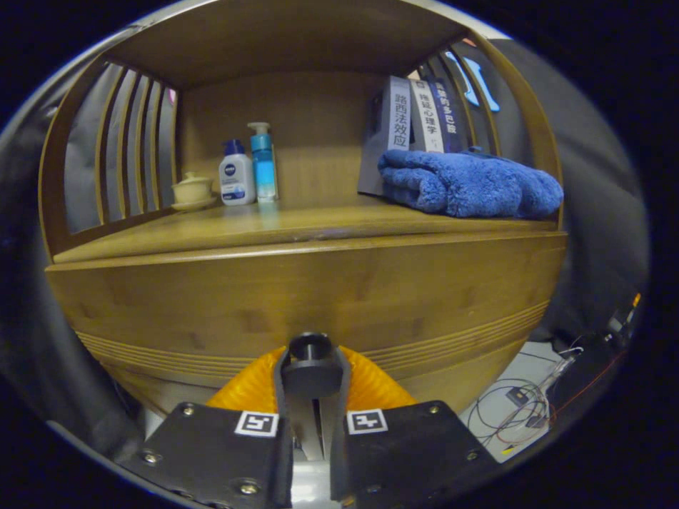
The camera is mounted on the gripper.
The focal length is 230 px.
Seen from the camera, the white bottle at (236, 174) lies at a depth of 35.8 cm.
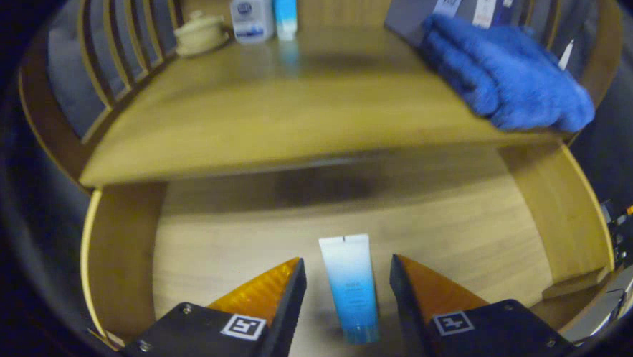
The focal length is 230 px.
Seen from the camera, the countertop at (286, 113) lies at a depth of 17.3 cm.
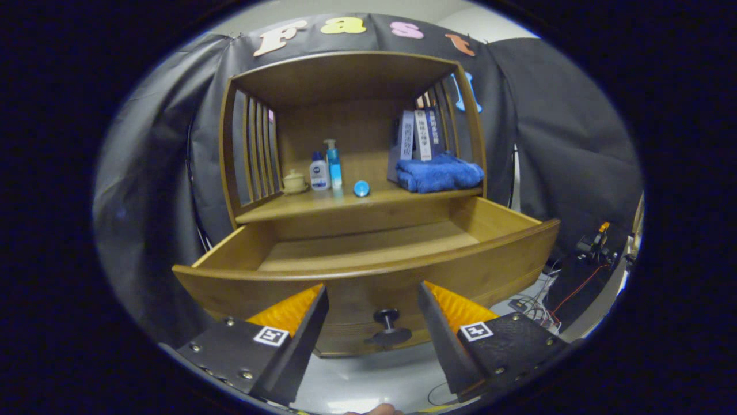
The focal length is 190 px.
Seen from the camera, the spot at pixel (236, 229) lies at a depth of 31.0 cm.
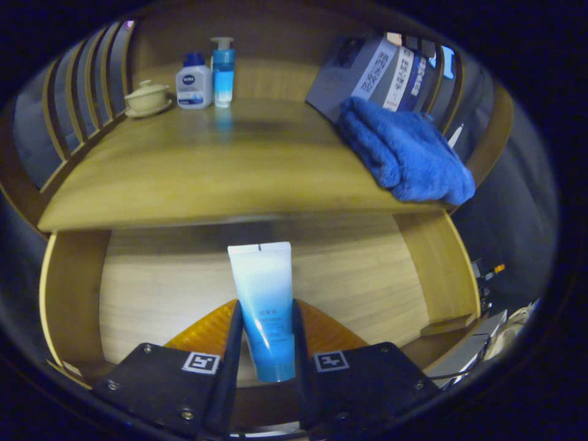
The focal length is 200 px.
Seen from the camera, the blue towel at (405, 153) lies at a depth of 17.1 cm.
